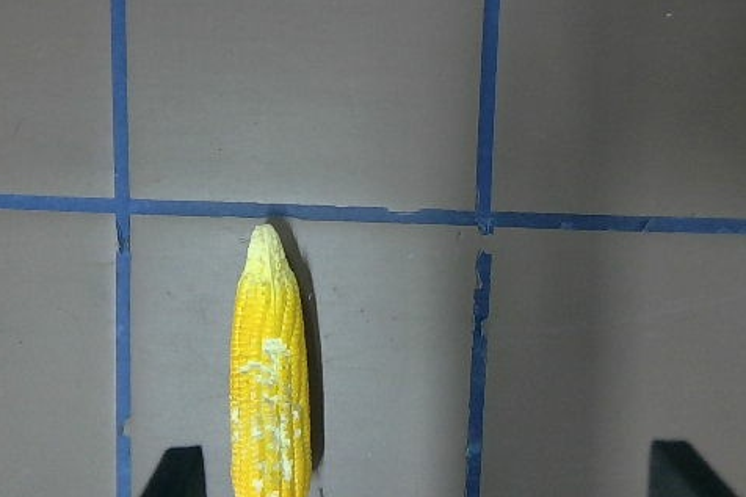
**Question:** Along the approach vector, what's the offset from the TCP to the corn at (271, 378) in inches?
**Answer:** 11.4 in.

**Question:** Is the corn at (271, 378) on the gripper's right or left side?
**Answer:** Left.

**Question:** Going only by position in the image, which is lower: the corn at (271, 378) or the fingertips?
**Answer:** The fingertips.

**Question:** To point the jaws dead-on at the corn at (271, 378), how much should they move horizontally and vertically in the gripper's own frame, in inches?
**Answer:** Left 2.8 in, down 3.4 in.

